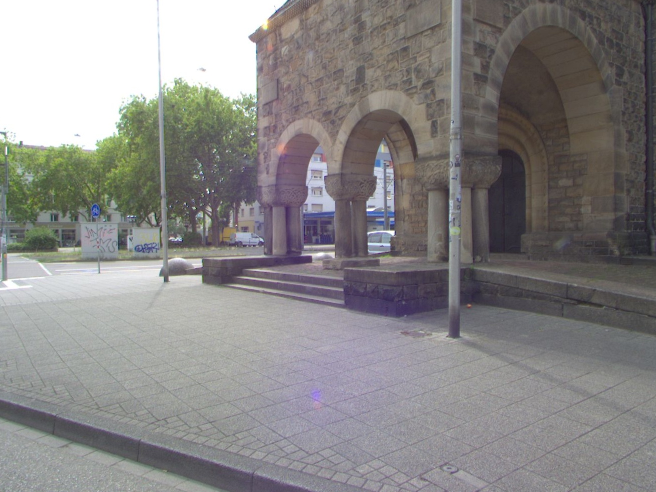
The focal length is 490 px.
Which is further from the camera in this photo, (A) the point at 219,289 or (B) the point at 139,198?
(B) the point at 139,198

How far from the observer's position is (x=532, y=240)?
1318 centimetres

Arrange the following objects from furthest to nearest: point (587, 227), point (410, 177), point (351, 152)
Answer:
1. point (410, 177)
2. point (587, 227)
3. point (351, 152)

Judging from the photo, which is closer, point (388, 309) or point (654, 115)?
point (388, 309)

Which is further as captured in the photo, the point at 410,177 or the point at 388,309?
the point at 410,177

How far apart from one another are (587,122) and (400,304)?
7.77 m

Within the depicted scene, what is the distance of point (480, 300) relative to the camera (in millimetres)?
8317

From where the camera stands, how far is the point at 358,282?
315 inches

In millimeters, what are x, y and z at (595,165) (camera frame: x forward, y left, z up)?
(12038, -6274, 1818)

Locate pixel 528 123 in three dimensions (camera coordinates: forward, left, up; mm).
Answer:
(13309, -5250, 3096)

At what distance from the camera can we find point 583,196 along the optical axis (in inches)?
483

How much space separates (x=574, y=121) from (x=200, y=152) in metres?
52.7

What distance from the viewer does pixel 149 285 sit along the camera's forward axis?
42.3 feet

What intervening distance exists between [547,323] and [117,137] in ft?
266

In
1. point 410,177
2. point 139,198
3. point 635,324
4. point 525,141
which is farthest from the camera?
point 139,198

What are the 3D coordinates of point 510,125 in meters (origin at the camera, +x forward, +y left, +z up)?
(13.76, -4.95, 3.16)

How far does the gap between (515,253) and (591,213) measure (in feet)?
9.56

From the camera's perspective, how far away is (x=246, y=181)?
57.8 meters

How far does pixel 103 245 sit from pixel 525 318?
26.5 metres

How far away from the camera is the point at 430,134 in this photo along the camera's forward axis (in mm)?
9007

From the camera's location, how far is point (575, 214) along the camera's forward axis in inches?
489

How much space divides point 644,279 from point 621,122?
4331 millimetres

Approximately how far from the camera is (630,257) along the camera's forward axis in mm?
11871
